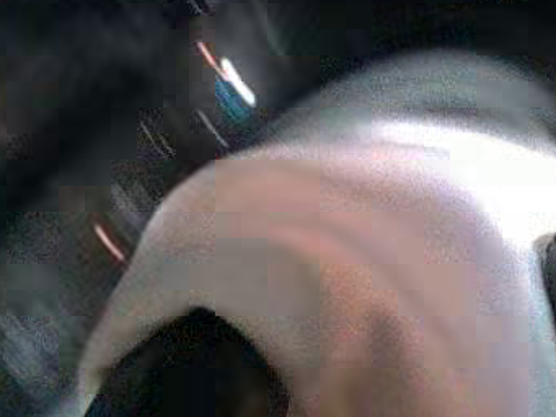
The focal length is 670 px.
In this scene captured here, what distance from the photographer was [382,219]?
0.082 m

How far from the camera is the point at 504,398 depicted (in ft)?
0.239

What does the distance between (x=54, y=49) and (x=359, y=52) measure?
0.194 meters

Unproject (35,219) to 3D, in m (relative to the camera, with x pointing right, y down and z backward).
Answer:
(-0.139, 0.006, -0.407)

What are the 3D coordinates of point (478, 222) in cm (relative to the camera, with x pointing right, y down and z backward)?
(2.6, 0.2, -8.4)

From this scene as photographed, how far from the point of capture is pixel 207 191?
8.9cm

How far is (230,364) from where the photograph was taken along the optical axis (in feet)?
0.241

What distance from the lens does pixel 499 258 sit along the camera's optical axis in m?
0.082

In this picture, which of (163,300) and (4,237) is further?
(4,237)

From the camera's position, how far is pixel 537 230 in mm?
89

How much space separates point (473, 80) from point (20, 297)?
0.293 metres

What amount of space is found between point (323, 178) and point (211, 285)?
20 mm

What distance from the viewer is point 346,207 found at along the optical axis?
0.272 feet

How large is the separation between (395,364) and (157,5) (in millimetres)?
373

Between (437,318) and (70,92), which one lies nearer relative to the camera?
(437,318)

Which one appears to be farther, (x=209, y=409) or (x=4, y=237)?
(x=4, y=237)

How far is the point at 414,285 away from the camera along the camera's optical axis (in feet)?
0.254

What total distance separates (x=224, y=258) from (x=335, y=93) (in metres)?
0.367

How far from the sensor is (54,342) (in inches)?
16.65

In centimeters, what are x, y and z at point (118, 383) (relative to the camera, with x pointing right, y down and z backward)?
(-1.6, 1.8, -7.1)
